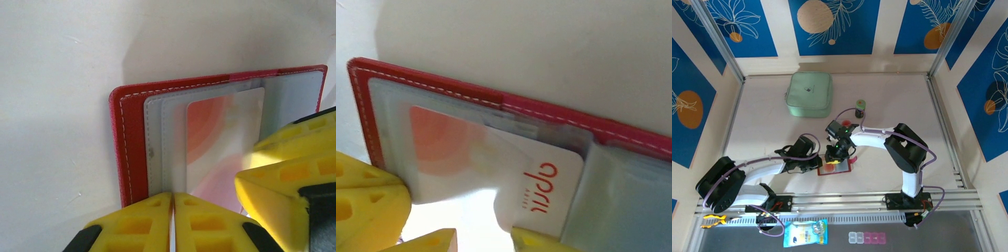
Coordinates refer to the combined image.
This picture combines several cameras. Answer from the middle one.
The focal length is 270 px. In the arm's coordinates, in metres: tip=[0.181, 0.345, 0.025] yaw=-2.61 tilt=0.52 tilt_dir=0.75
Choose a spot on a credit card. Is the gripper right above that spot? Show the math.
Credit card: pixel (544, 187)
Spot straight below the gripper: (490, 229)
Gap right in the picture ≈ 0.016 m
Gap up in the picture ≈ 0.028 m
Picture right, in the arm's axes = (cos(yaw), sin(yaw)) = (cos(-2.61), sin(-2.61)) = (-0.862, -0.507)
Picture up, in the arm's axes = (-sin(yaw), cos(yaw)) = (0.507, -0.862)
Move = gap right × picture right + gap up × picture up = 0.016 × (-0.862, -0.507) + 0.028 × (0.507, -0.862) = (0.000, -0.032) m
Target = tip + move = (0.181, 0.345) + (0.000, -0.032) = (0.181, 0.313) m
Distance to move = √(0.000² + (-0.032)²) = 0.032 m
Lined up (within 0.02 m)? 0.032 ≥ 0.02, so no
